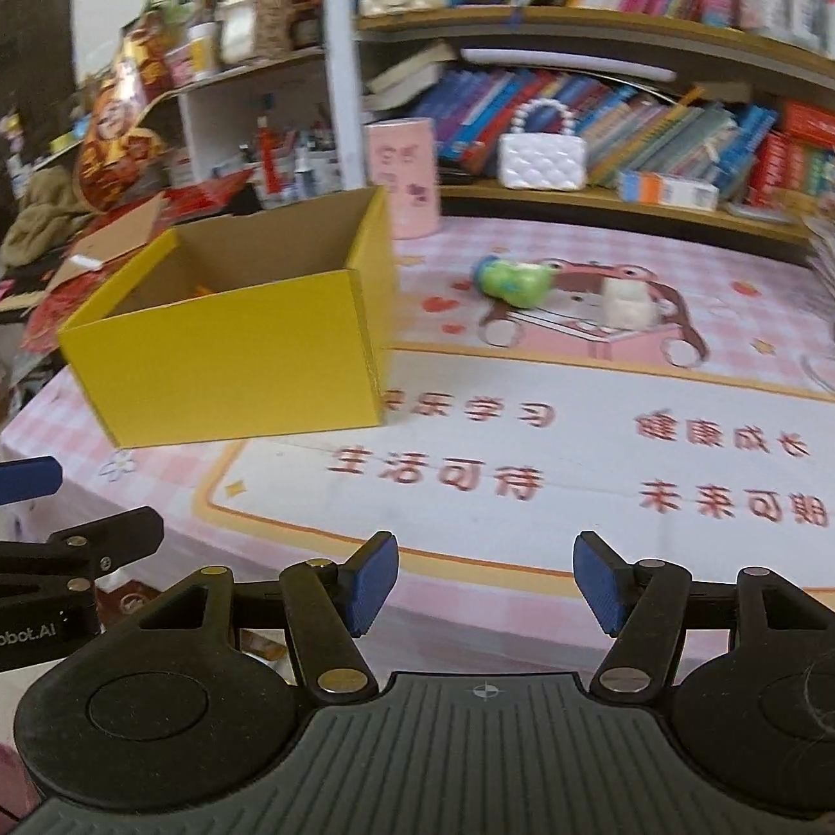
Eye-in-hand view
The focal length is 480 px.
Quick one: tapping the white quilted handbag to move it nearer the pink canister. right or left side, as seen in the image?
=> Right.
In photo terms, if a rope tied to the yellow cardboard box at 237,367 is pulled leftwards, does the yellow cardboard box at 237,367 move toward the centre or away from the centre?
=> Away from the centre.
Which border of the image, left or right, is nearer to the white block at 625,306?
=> Right.
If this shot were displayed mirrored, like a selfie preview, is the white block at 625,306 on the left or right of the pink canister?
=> Left.
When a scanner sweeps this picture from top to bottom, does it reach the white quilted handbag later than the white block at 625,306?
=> No.
